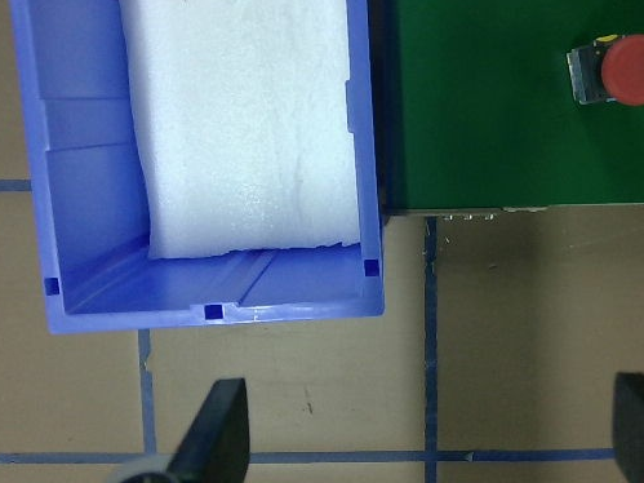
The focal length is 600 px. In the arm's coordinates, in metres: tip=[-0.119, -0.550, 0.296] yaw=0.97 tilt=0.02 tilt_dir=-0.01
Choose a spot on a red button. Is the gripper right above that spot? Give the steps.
Red button: pixel (638, 66)
Going straight down, the gripper lands at: (396, 214)
Error right in the image: about 0.134 m
Error up in the image: about 0.092 m
Image right, in the arm's axes = (cos(yaw), sin(yaw)) = (cos(0.97), sin(0.97)) = (0.565, 0.825)
Image up, in the arm's axes = (-sin(yaw), cos(yaw)) = (-0.825, 0.565)
Move = error right * image right + error up * image up = 0.134 * (0.565, 0.825) + 0.092 * (-0.825, 0.565) = (0.000, 0.163) m
Goal = tip + move = (-0.119, -0.550) + (0.000, 0.163) = (-0.119, -0.387) m
Distance to move = sqrt(0.000^2 + 0.163^2) = 0.163 m
Lined up (within 0.02 m)? 0.163 >= 0.02, so no
